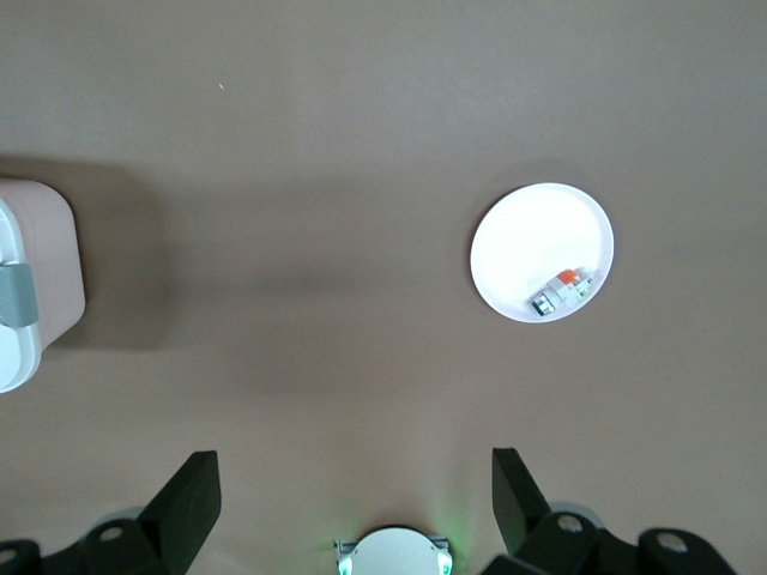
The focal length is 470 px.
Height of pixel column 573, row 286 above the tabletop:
35 mm.
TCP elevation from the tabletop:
457 mm.
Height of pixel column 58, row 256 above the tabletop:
61 mm.
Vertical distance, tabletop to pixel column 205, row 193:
0 mm.
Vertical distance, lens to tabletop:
593 mm.
